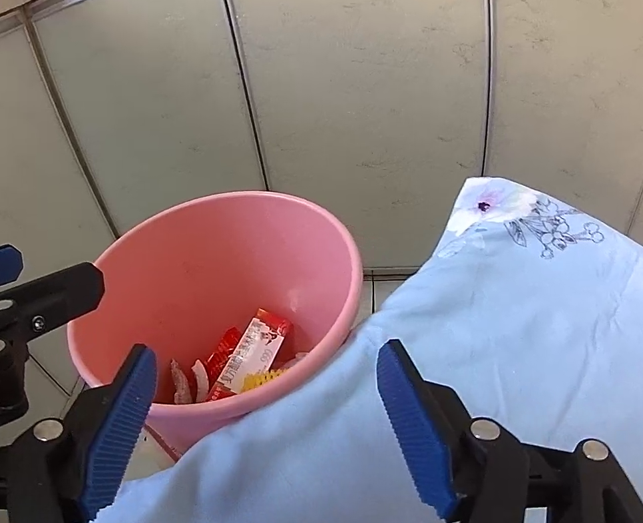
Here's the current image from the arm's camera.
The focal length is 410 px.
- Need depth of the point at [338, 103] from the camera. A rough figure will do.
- 63 cm
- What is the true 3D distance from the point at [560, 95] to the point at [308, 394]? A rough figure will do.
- 64 cm
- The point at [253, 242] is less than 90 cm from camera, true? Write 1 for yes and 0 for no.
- 1
